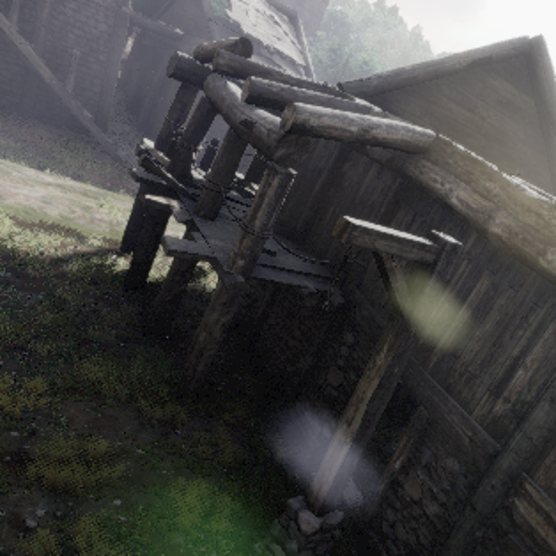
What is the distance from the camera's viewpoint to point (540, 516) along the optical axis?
18.8ft

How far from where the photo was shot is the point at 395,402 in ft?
39.8

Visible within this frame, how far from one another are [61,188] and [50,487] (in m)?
12.7

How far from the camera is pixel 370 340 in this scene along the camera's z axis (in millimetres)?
9348

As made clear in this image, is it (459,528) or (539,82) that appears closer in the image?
(459,528)

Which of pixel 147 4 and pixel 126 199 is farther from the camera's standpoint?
pixel 147 4

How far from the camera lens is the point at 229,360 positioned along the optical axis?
12.3m

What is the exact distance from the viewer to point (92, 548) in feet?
21.9

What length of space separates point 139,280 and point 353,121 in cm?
725

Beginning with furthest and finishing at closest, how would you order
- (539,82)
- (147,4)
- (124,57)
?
1. (124,57)
2. (147,4)
3. (539,82)

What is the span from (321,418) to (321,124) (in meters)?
4.87

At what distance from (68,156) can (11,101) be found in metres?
4.38

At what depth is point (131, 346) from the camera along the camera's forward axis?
38.2 feet

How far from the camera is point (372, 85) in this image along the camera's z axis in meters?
13.6

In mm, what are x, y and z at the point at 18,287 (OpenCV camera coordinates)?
(-4906, 338, 12398)

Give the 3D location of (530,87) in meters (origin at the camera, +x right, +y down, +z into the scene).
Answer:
(6.82, -5.04, 15.20)

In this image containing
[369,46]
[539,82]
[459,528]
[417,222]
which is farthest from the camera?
[369,46]

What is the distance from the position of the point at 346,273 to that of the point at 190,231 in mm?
3042

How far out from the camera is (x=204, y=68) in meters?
14.6

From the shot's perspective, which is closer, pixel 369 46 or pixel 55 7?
pixel 55 7

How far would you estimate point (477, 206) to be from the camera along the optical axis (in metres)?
8.01

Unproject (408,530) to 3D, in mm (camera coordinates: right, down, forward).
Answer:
(1853, 3621, 7492)

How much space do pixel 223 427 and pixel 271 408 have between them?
1.27m
